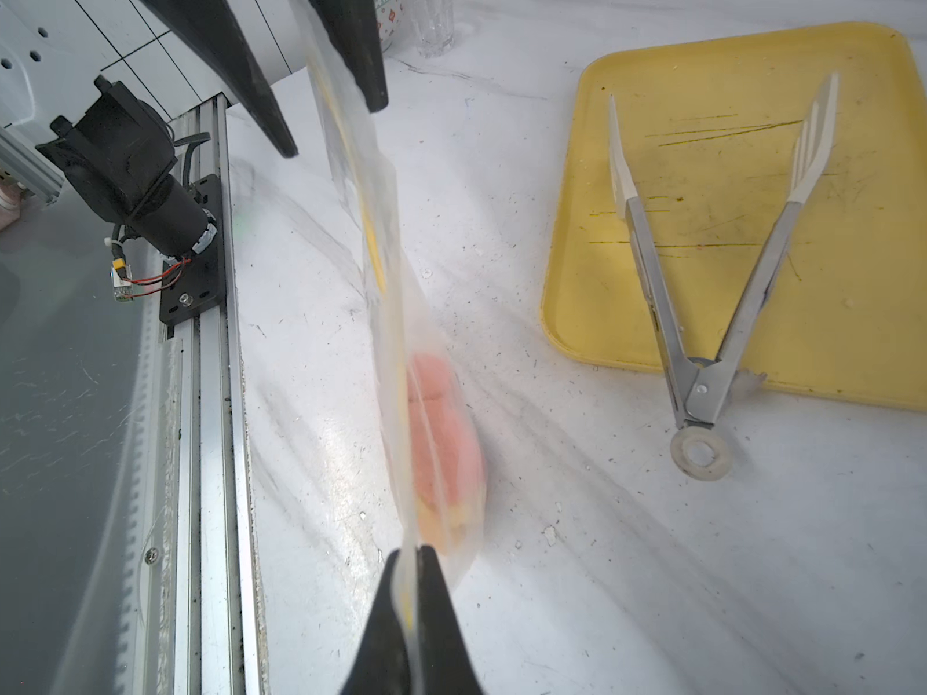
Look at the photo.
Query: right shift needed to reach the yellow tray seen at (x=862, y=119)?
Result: Yes.
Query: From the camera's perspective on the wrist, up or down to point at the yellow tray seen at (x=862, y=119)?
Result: Move the hand up.
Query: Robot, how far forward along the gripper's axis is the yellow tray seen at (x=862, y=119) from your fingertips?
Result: Looks like 10.0 inches.
